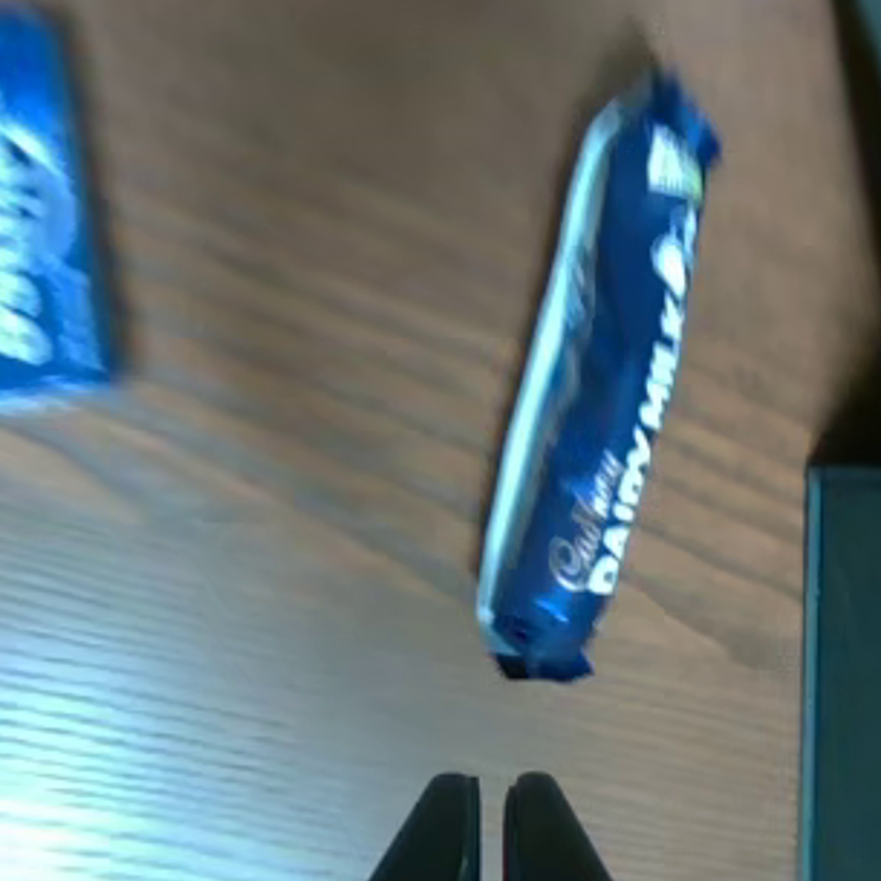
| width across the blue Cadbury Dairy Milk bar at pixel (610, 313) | 0.037m |
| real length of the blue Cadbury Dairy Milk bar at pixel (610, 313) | 0.148m |
